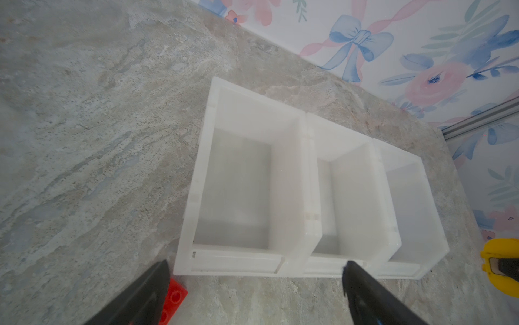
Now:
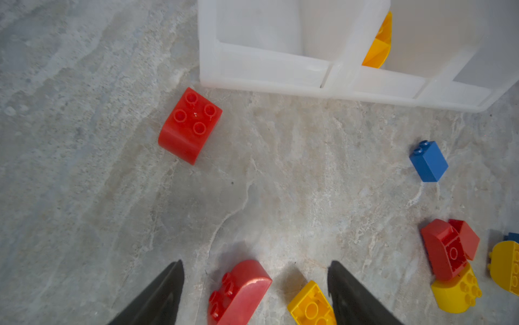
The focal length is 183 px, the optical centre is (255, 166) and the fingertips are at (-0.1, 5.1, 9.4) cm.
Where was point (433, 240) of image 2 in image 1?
out of view
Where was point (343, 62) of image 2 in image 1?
[292, 258]
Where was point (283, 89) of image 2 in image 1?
[243, 275]
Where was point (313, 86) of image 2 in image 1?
[269, 272]
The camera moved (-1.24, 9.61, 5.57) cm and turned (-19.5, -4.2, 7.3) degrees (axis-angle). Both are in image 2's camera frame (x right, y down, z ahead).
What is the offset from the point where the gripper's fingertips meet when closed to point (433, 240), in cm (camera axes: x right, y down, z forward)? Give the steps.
Same point in image 1: out of view, so can't triangulate
Depth: about 21.7 cm
Right of the camera: about 21.3 cm
Down from the camera: about 8.2 cm
From the fingertips = (right, down, depth) - fingertips = (21.3, 8.2, 21.7) - (-0.1, 5.1, 9.4) = (21.4, 3.1, 12.3) cm
Between the fingers? no
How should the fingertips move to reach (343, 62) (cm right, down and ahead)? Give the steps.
Same point in image 1: (292, 258)
Lens distortion: small, but non-square pixels can throw off triangulation
Depth: about 15.0 cm
Right of the camera: about 7.2 cm
Down from the camera: about -8.0 cm
From the fingertips = (right, down, depth) - fingertips = (7.2, -8.0, 15.0) - (-0.1, 5.1, 9.4) = (7.3, -13.1, 5.6) cm
Between the fingers? no
